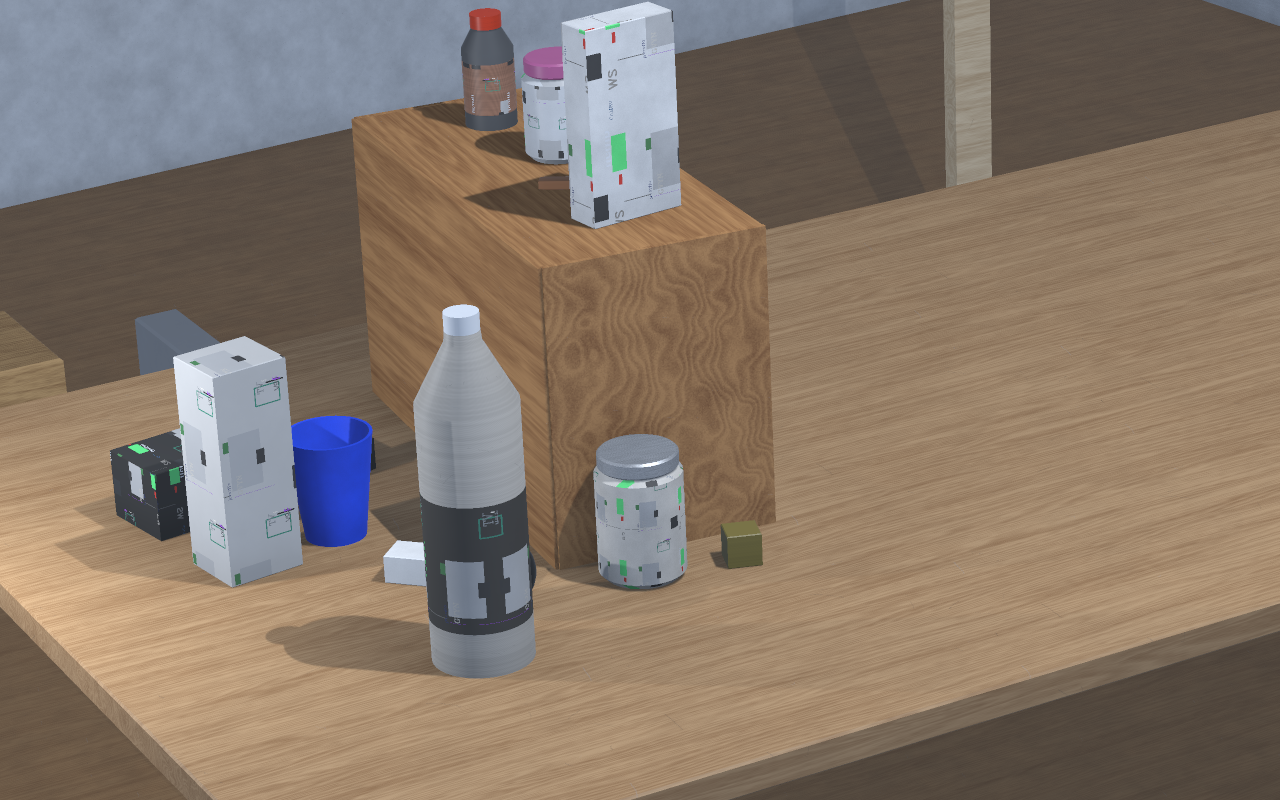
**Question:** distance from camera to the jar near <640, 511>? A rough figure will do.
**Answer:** 3.3 m

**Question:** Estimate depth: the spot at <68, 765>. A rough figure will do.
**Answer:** 4.9 m

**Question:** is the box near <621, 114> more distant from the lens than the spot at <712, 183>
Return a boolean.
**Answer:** False

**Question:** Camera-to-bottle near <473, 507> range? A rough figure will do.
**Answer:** 3.1 m

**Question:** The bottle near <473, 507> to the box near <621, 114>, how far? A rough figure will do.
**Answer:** 0.4 m

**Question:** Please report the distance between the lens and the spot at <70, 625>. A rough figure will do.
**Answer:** 3.3 m

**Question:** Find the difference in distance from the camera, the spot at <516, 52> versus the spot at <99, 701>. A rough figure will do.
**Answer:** 4.2 m

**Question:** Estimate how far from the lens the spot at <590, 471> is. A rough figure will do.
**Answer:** 3.4 m

